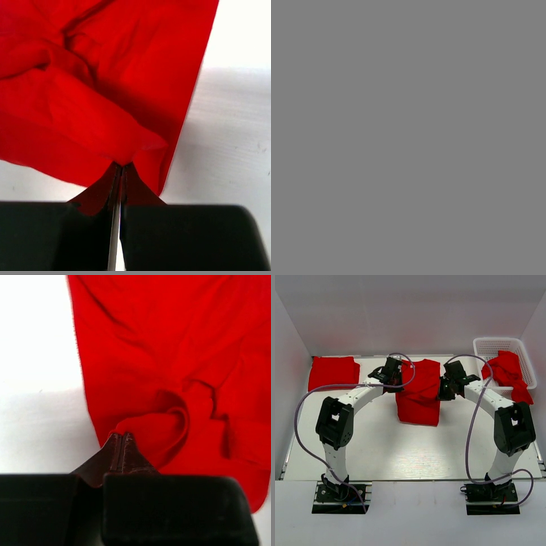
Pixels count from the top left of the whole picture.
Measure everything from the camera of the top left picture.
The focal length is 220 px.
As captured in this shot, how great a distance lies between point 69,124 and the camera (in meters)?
0.18

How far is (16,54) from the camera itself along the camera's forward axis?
0.19 meters

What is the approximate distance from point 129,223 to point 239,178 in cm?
21.0

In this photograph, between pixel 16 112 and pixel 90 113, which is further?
pixel 16 112

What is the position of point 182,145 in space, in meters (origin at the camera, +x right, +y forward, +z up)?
(0.047, 0.223, -0.010)

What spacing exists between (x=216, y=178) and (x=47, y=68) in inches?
7.52

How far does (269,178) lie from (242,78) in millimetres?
96

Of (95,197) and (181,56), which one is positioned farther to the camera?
(181,56)

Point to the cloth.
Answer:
(93, 84)

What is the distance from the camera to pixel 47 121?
19.7 centimetres

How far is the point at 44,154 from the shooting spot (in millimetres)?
237

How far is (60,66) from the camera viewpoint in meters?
0.20

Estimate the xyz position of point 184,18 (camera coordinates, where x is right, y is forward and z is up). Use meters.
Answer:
(0.041, 0.183, 0.097)

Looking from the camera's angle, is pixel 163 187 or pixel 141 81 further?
pixel 163 187

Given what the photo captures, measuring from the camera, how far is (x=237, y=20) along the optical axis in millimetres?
175

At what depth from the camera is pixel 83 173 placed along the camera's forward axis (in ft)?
0.85

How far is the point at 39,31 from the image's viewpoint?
0.22 meters

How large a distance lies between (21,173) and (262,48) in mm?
331
